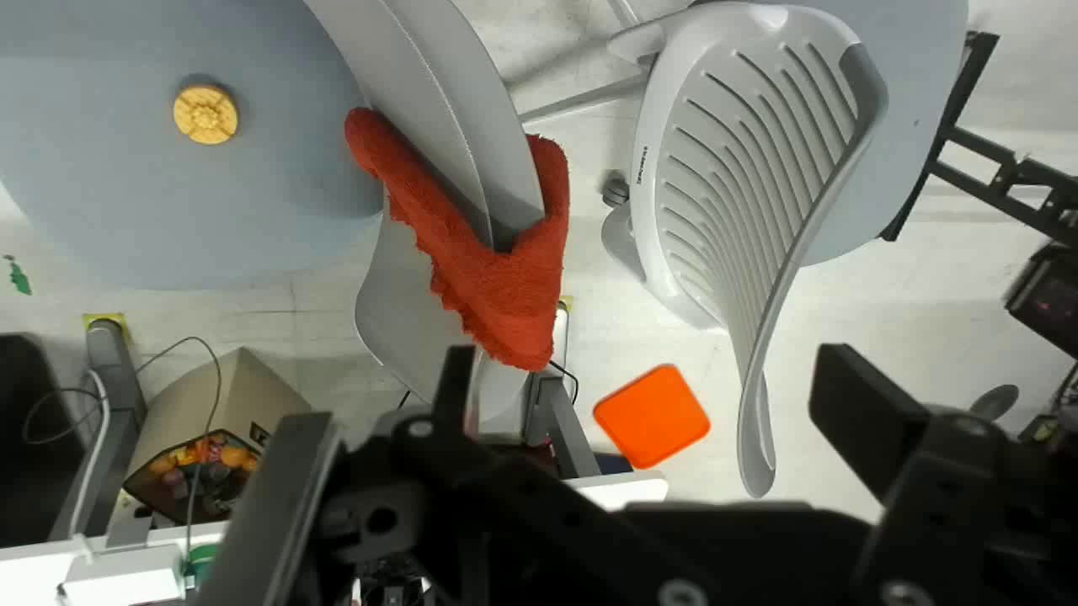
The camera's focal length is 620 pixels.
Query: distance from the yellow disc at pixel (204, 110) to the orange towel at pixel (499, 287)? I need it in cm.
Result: 50.5 centimeters
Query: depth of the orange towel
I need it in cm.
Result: 50.4 centimeters
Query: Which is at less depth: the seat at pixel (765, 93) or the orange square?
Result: The seat
